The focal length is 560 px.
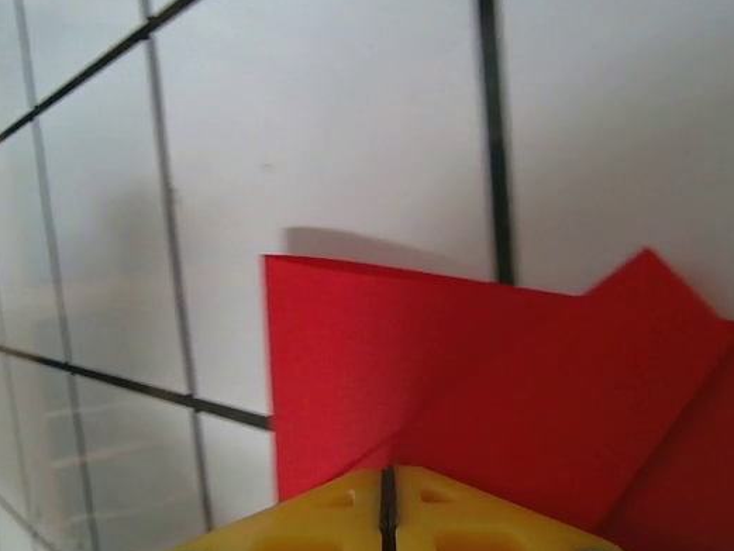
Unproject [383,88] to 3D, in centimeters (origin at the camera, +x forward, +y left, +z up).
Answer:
(9.3, -0.3, 3.1)

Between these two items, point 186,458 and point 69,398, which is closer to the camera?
point 186,458

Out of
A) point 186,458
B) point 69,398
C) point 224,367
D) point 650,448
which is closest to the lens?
point 650,448

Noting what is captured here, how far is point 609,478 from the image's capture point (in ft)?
0.22

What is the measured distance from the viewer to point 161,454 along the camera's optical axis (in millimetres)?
172

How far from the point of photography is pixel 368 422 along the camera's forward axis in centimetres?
9.6

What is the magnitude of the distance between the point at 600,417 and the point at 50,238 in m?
0.22

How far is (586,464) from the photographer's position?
0.07 meters

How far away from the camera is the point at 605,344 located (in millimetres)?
67

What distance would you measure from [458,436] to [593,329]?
2.7cm

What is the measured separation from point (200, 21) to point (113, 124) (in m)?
0.06

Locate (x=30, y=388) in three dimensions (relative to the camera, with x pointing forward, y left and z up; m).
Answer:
(0.268, 0.162, -0.055)

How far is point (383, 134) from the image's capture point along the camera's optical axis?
9.5 cm

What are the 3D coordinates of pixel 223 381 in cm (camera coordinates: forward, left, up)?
(14.0, 3.6, -2.7)

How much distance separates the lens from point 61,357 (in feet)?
0.75

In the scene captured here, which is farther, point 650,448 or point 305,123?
point 305,123

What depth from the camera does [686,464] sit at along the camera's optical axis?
0.06 meters

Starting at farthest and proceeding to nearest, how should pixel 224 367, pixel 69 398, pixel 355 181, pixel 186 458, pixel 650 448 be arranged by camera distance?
pixel 69 398 > pixel 186 458 > pixel 224 367 > pixel 355 181 > pixel 650 448

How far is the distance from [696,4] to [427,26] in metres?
0.04

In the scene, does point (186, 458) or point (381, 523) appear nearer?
point (381, 523)

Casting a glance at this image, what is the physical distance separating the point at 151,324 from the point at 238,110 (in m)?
0.07

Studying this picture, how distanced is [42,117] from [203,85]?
0.378 ft

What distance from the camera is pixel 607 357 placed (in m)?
0.07
